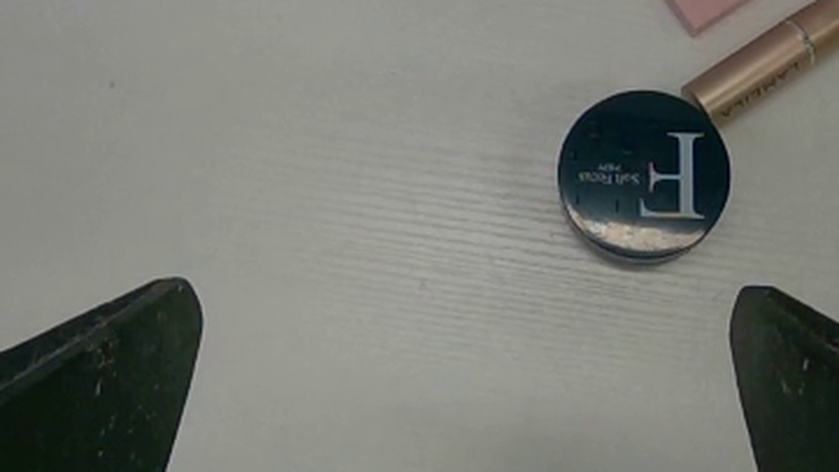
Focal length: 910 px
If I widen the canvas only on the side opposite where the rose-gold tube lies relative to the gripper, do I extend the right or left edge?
left
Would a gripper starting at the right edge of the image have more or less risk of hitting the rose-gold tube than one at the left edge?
more
